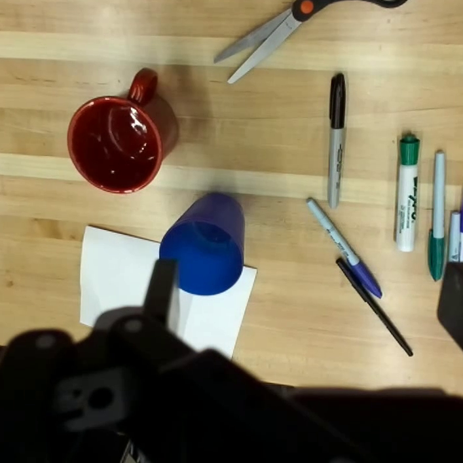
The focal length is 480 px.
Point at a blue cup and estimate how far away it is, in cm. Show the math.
Location: (202, 242)
Edges: (200, 295), (203, 196)
Span in the image = sqrt((203 - 200)^2 + (295 - 196)^2) = 99 px
Physical span: about 10.2 cm
Depth = focal length * physical span / span in the image = 480 * 10.2 / 99 = 49.5 cm
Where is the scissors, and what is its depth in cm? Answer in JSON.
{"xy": [272, 33], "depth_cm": 44.5}
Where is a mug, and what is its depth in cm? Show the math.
Location: (123, 128)
Edges: (76, 168), (172, 110)
Span in the image = sqrt((172 - 76)^2 + (168 - 110)^2) = 112 px
Physical span: about 11.1 cm
Depth = focal length * physical span / span in the image = 480 * 11.1 / 112 = 47.6 cm
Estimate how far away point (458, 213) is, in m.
0.48
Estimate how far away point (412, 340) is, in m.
0.56
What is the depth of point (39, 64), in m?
0.50
